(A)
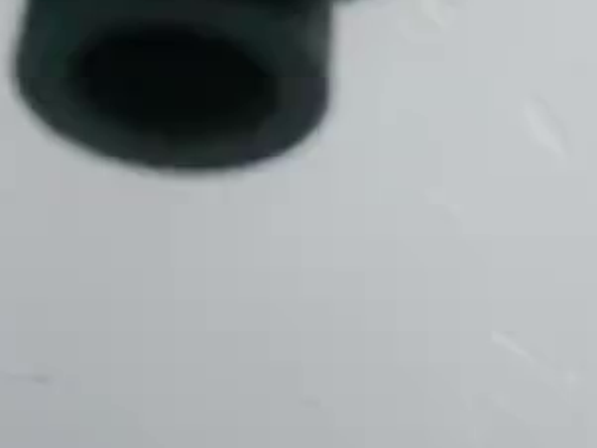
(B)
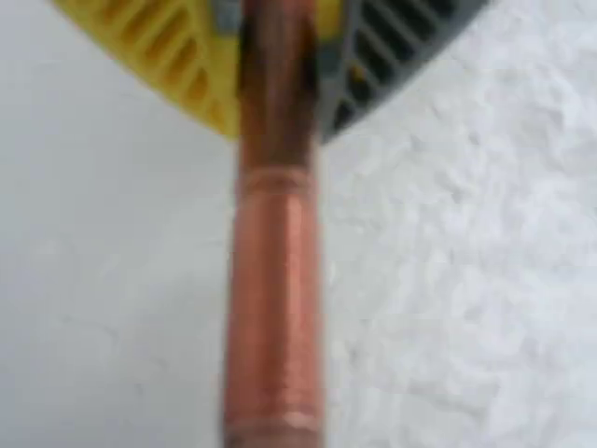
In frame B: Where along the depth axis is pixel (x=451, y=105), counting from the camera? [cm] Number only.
17.9
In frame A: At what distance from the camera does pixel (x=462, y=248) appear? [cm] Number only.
25.4
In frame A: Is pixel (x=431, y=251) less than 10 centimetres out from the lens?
No
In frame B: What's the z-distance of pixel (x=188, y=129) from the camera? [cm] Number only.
18.5
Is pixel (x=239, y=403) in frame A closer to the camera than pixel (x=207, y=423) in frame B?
No
